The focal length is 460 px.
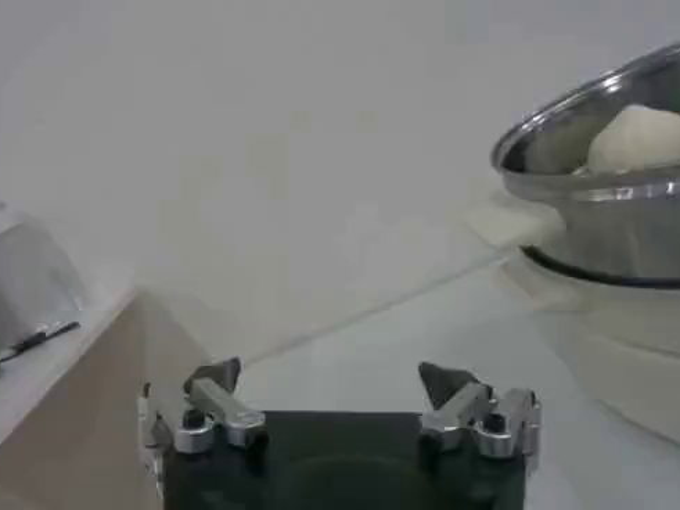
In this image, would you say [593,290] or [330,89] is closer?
[593,290]

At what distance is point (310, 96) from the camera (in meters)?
0.617

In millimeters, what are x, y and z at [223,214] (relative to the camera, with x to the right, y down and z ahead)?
(-173, -60, 665)

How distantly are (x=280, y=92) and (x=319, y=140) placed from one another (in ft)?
0.272

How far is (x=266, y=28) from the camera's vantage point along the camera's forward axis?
0.588 metres

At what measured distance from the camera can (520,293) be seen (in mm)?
360

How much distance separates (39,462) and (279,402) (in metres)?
0.534

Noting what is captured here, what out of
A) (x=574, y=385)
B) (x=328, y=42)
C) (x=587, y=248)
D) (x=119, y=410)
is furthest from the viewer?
(x=119, y=410)

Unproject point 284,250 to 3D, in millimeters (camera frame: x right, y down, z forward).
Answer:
(-84, -7, 685)

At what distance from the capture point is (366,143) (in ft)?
2.097

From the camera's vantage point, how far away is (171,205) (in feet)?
2.165

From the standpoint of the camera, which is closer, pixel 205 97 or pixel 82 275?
pixel 205 97

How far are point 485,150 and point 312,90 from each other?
0.829 feet

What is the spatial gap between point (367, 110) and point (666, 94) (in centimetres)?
32.7

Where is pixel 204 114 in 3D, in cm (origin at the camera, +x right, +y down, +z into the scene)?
(-18.8, -19.5, 62.0)

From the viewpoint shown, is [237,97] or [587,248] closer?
[587,248]

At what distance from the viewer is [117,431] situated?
0.777m

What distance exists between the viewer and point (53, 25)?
0.578m

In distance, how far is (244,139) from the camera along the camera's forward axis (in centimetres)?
63.3

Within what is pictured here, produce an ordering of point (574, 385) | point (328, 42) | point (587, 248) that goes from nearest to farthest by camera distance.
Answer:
point (587, 248) → point (574, 385) → point (328, 42)

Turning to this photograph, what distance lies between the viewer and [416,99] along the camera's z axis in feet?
2.043

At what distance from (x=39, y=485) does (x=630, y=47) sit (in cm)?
118.1

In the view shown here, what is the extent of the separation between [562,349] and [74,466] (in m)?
0.840
